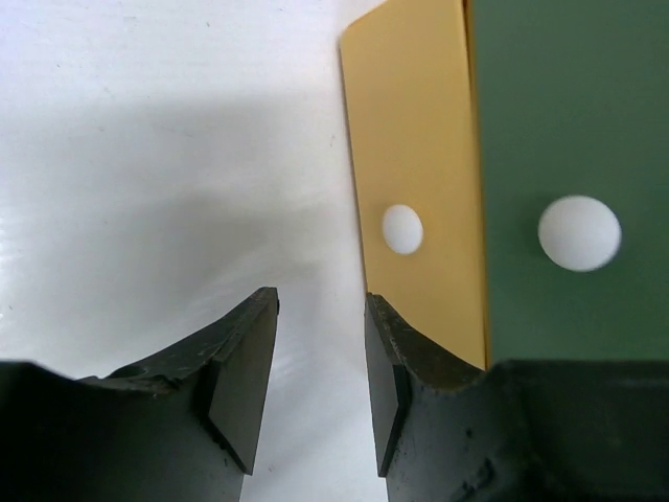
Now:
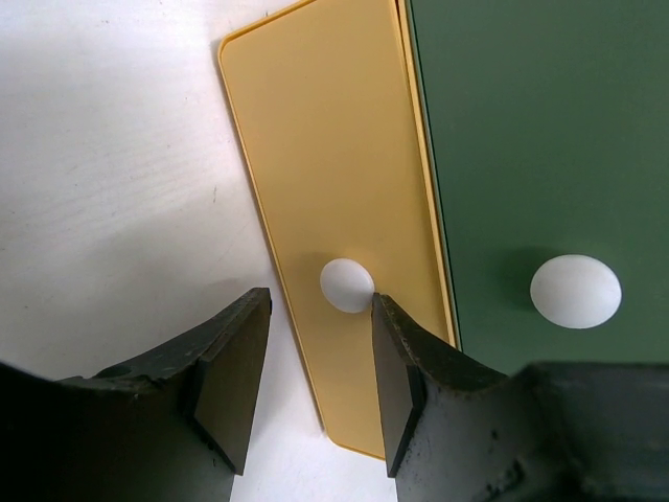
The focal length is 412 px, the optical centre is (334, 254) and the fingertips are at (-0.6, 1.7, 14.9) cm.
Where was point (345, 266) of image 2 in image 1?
[402, 212]
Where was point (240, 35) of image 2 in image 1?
[357, 22]
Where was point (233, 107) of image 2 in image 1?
[345, 78]
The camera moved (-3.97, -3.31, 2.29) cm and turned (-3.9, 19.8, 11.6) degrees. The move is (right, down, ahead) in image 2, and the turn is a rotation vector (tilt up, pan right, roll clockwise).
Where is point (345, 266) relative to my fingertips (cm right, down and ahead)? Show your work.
In image 1: (402, 212)
Lens distortion: small
Corrected for the turn = (402, 212) rotated by (3.9, -19.8, -11.6) degrees = (246, 185)
Shift in x = 246 - 345 = -99 px
Pixels from centre = 246 - 334 = -88 px
Depth = (focal length · move right - pixels from centre · move ahead) / shift = (412 · (-3.97) - (-88) · 2.29) / (-99) = (-1635.64 - (-201.52)) / (-99) = -1434.12 / (-99) = 14.5 cm
Right of the camera = (x - centre x) · depth / focal length = (345 - 334) · 14.5 / 412 = 0.4 cm
Down from the camera = (y - centre y) · depth / focal length = (266 - 254) · 14.5 / 412 = 0.4 cm
Offset = (right, down, depth) - fingertips = (0.4, 0.4, 14.5) - (-0.6, 1.7, 14.9) = (1.0, -1.3, -0.4) cm
Between the fingers? maybe
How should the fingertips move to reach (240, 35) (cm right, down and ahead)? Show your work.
In image 1: (357, 22)
Lens distortion: small
Corrected for the turn = (357, 22) rotated by (3.9, -19.8, -11.6) degrees = (153, -18)
Shift in x = 153 - 240 = -87 px
Pixels from centre = 153 - 334 = -181 px
Depth = (focal length · move right - pixels from centre · move ahead) / shift = (412 · (-3.97) - (-181) · 2.29) / (-87) = (-1635.64 - (-414.49)) / (-87) = -1221.15 / (-87) = 14.0 cm
Right of the camera = (x - centre x) · depth / focal length = (240 - 334) · 14.0 / 412 = -3.2 cm
Down from the camera = (y - centre y) · depth / focal length = (35 - 254) · 14.0 / 412 = -7.4 cm
Offset = (right, down, depth) - fingertips = (-3.2, -7.4, 14.0) - (-0.6, 1.7, 14.9) = (-2.6, -9.1, -0.9) cm
Between the fingers? no
